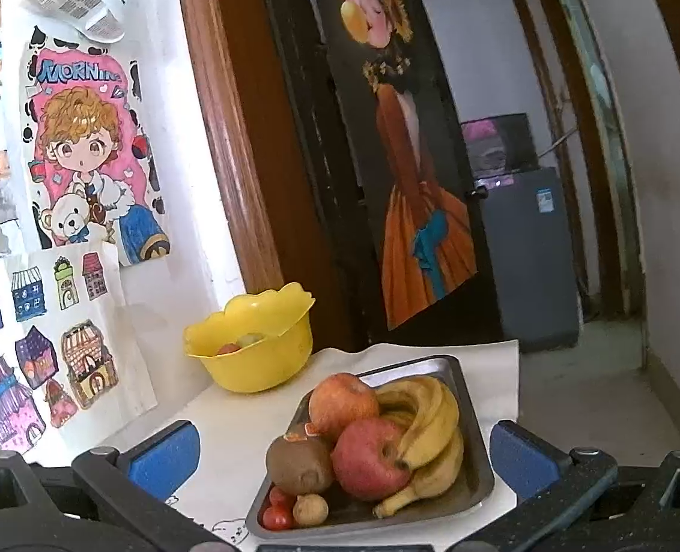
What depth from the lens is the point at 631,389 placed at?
1420 millimetres

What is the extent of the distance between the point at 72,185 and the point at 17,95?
15.8cm

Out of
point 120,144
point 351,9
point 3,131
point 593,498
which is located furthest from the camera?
point 351,9

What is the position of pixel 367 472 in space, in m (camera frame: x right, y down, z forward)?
(0.021, 0.149, 0.320)

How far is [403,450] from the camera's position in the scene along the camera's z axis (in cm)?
30.9

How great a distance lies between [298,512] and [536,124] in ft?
7.952

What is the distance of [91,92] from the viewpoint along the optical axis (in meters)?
0.579

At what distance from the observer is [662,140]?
991mm

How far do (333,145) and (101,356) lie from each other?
0.673 m

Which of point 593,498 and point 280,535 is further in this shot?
point 280,535

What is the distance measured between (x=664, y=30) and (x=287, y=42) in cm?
88.7

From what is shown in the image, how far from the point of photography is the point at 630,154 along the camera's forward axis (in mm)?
1326

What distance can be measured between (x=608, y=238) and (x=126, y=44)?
7.605ft

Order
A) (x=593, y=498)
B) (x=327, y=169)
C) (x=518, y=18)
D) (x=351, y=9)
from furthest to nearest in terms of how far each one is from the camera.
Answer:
(x=518, y=18)
(x=351, y=9)
(x=327, y=169)
(x=593, y=498)

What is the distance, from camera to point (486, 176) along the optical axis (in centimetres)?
193.6

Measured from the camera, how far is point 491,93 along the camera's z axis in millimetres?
2268

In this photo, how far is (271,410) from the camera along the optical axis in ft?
1.907

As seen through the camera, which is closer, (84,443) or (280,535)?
(280,535)

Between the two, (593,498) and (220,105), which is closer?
(593,498)

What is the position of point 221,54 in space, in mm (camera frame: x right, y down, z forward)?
(-208, -396, 711)

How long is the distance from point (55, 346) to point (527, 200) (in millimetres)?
1844

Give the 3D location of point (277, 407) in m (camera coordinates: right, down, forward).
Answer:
(-0.086, 0.177, 0.589)

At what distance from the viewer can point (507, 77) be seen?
7.269 feet
